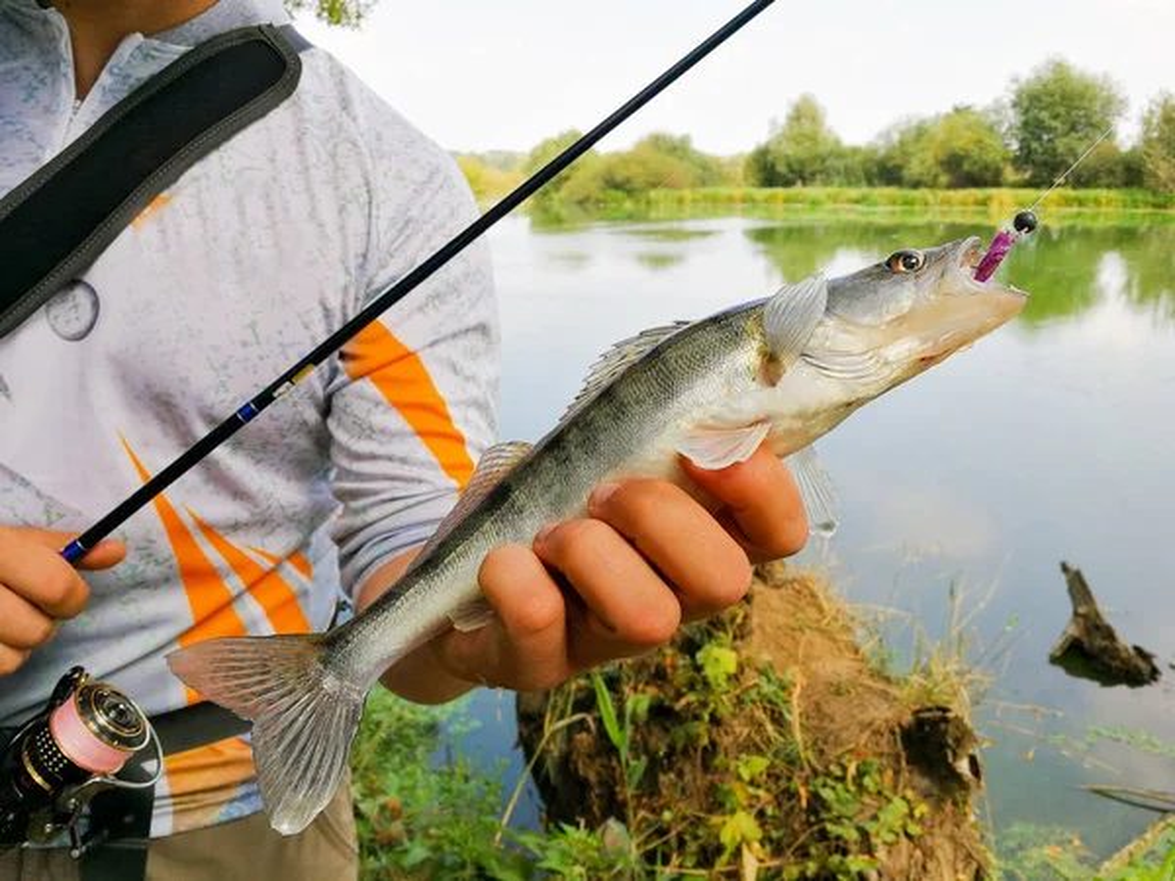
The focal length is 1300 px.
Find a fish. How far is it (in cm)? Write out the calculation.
Position in the image: (596, 443)
Endpoints: (237, 713), (978, 243)
Span in the image = √((978 - 237)² + (713 - 243)²) = 877 px
Real span ≈ 25.5 cm
Depth = focal length × real span / span in the image = 1300 × 25.5 / 877 = 37.8 cm
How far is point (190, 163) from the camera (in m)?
0.468
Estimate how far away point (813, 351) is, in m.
0.371
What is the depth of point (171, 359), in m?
0.455
